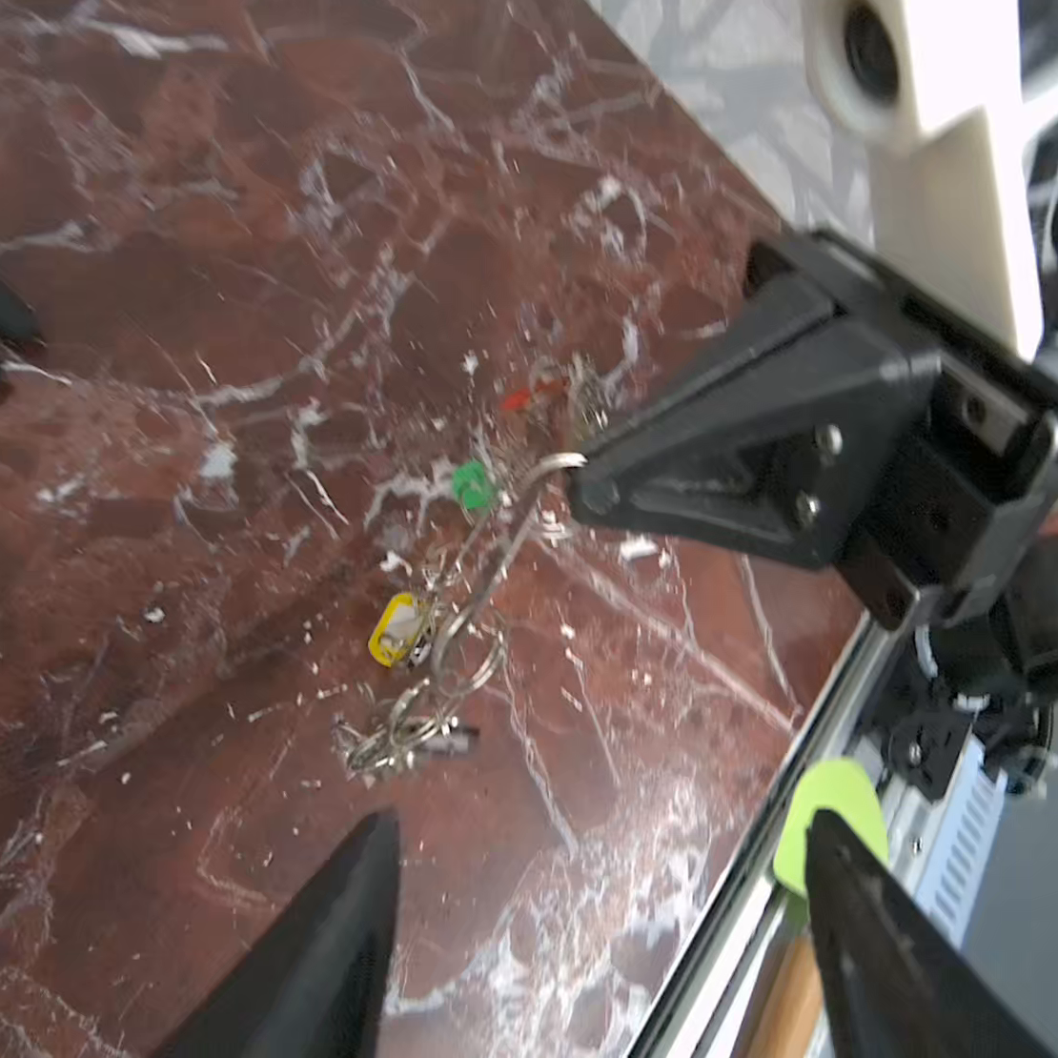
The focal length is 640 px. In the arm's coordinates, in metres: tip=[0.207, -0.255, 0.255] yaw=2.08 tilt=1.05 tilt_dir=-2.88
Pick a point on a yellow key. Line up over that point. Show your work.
Yellow key: at (396, 630)
Spot straight below the gripper: (377, 880)
Error right in the picture ~ -0.009 m, ignoring height (the point only appears right of the landing spot because of the viewpoint)
Error up in the picture ~ 0.106 m
Picture right, in the arm's axes = (cos(yaw), sin(yaw)) = (cos(2.08), sin(2.08)) = (-0.487, 0.873)
Picture up, in the arm's axes = (-sin(yaw), cos(yaw)) = (-0.873, -0.487)
Move = error right * picture right + error up * picture up = -0.009 * (-0.487, 0.873) + 0.106 * (-0.873, -0.487) = (-0.088, -0.059) m
Goal = tip + move = (0.207, -0.255) + (-0.088, -0.059) = (0.119, -0.314) m
Distance to move = sqrt((-0.088)**2 + (-0.059)**2) = 0.106 m
Lined up already (within 0.02 m)? 0.106 >= 0.02, so no
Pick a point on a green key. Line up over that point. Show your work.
Green key: at (469, 487)
Spot straight below the gripper: (377, 880)
Error right in the picture ~ 0.021 m
Error up in the picture ~ 0.192 m
Picture right, in the arm's axes = (cos(yaw), sin(yaw)) = (cos(2.08), sin(2.08)) = (-0.487, 0.873)
Picture up, in the arm's axes = (-sin(yaw), cos(yaw)) = (-0.873, -0.487)
Move = error right * picture right + error up * picture up = 0.021 * (-0.487, 0.873) + 0.192 * (-0.873, -0.487) = (-0.178, -0.075) m
Goal = tip + move = (0.207, -0.255) + (-0.178, -0.075) = (0.029, -0.330) m
Distance to move = sqrt((-0.178)**2 + (-0.075)**2) = 0.193 m
Lined up already (within 0.02 m)? 0.193 >= 0.02, so no
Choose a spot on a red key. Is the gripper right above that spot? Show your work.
Red key: at (517, 398)
Spot straight below the gripper: (377, 880)
Error right in the picture ~ 0.046 m
Error up in the picture ~ 0.261 m
Picture right, in the arm's axes = (cos(yaw), sin(yaw)) = (cos(2.08), sin(2.08)) = (-0.487, 0.873)
Picture up, in the arm's axes = (-sin(yaw), cos(yaw)) = (-0.873, -0.487)
Move = error right * picture right + error up * picture up = 0.046 * (-0.487, 0.873) + 0.261 * (-0.873, -0.487) = (-0.250, -0.087) m
Goal = tip + move = (0.207, -0.255) + (-0.250, -0.087) = (-0.043, -0.342) m
Distance to move = sqrt((-0.250)**2 + (-0.087)**2) = 0.265 m
Lined up (within 0.02 m)? 0.265 >= 0.02, so no
